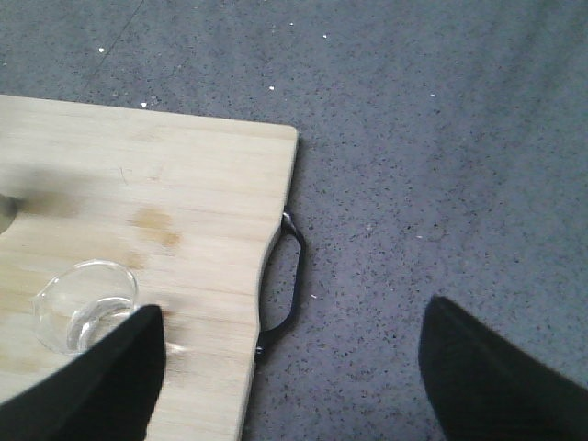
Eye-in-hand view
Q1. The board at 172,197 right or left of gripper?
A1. left

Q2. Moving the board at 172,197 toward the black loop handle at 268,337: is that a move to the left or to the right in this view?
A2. right

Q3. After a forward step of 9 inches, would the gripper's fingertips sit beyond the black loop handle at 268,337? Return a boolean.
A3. true

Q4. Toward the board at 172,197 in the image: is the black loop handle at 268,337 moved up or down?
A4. up

